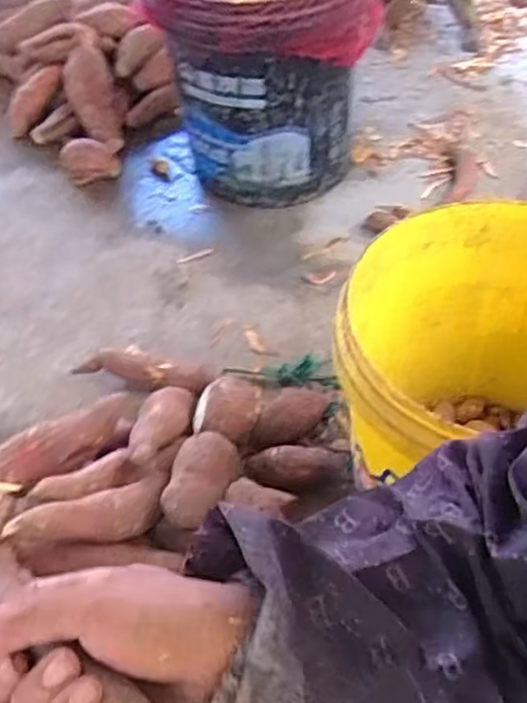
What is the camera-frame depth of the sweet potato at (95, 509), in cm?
69.3
